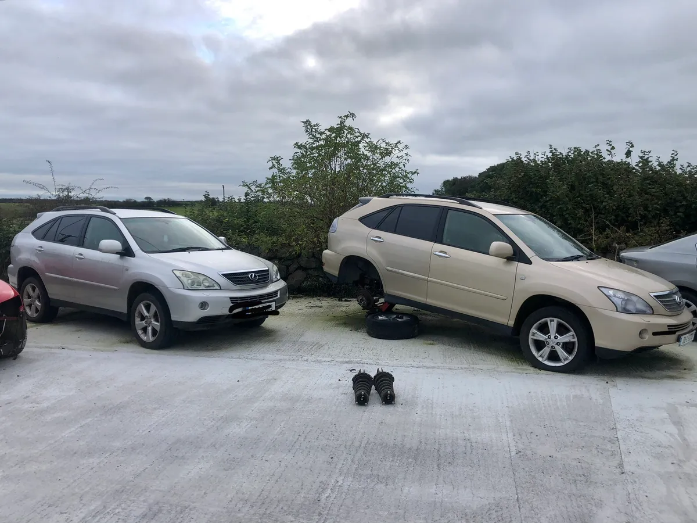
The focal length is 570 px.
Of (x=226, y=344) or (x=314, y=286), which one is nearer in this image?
(x=226, y=344)

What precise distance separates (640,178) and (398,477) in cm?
937

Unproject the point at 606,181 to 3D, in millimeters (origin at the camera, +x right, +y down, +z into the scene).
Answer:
(4960, -1545, 10875)

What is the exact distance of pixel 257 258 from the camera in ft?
25.2

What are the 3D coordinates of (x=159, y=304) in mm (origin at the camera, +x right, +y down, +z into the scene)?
(-2194, 495, 6570)

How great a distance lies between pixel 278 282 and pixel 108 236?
2.27 m

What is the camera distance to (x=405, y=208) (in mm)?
7543

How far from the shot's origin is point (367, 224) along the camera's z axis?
7797 mm

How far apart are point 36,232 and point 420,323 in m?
5.73

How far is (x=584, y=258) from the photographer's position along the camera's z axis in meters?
6.59

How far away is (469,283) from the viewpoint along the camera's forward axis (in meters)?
6.58

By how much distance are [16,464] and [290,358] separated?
9.93 feet

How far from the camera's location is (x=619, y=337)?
218 inches

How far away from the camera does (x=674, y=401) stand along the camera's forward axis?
5.06 meters

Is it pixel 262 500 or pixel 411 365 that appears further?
pixel 411 365

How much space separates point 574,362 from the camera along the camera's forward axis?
18.9 ft

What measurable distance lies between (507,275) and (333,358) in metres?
2.15

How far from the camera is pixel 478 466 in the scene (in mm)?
3836

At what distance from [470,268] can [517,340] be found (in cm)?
141

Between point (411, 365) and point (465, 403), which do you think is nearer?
point (465, 403)

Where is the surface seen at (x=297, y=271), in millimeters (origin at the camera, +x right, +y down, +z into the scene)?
(-983, 183, 10828)

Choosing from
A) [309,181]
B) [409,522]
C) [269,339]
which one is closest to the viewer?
[409,522]

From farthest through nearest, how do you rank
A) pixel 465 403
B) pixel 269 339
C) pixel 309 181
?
pixel 309 181 → pixel 269 339 → pixel 465 403
